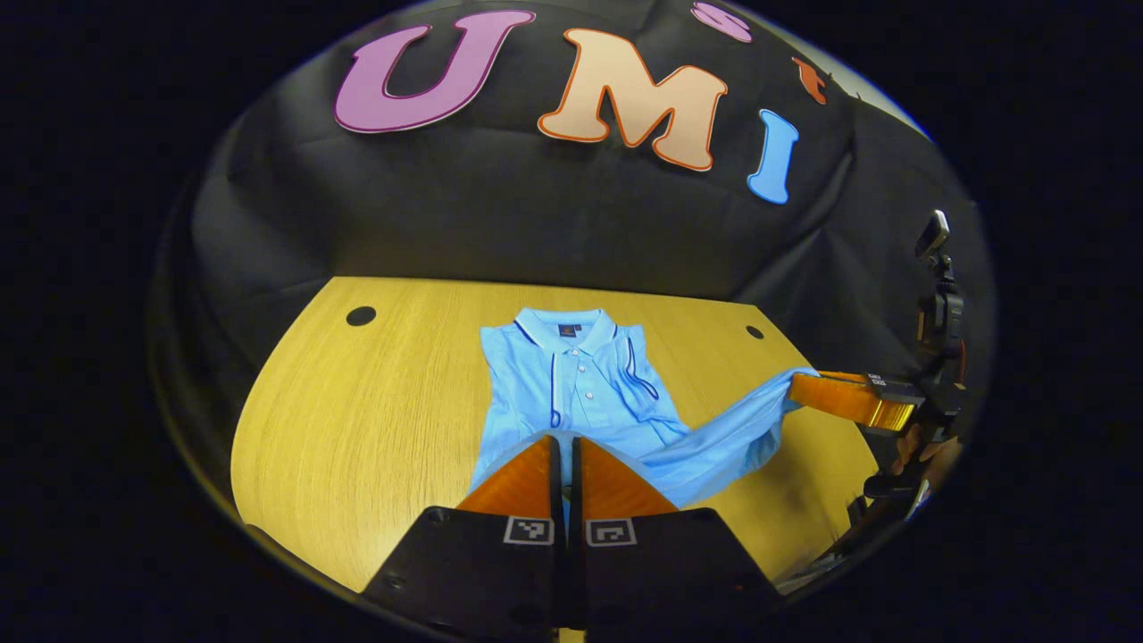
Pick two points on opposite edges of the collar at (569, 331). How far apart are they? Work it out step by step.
Real span ≈ 15.1 cm
Edges: (521, 330), (616, 332)
Apparent span = √((616 - 521)² + (332 - 330)²) = 95 px
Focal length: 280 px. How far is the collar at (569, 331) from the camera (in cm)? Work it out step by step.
Distance from the camera = focal length × real span / apparent span = 280 × 15.1 / 95 = 44.5 cm
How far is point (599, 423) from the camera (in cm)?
31.3
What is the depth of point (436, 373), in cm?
33.3
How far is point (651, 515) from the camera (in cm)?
6.5
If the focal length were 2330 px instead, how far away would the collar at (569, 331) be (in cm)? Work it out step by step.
Distance from the camera = focal length × real span / apparent span = 2330 × 15.1 / 95 = 370.3 cm
